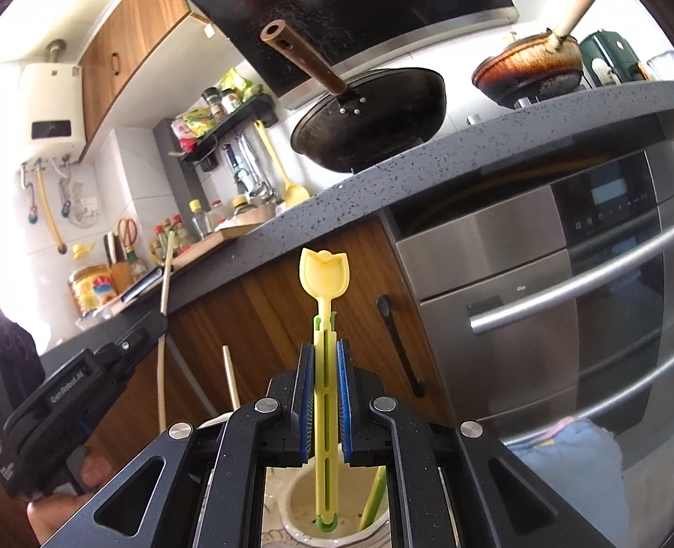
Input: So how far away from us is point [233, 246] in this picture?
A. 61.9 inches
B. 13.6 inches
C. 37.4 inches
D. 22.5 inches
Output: B
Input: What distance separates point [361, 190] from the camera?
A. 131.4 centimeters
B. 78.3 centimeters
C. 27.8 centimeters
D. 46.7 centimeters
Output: C
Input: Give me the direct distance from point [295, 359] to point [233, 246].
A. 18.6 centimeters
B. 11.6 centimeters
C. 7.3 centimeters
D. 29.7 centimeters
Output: A
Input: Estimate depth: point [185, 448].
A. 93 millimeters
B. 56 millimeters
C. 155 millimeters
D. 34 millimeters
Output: B
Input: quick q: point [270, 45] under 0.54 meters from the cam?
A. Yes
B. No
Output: A
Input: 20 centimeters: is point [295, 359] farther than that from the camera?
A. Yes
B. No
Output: A
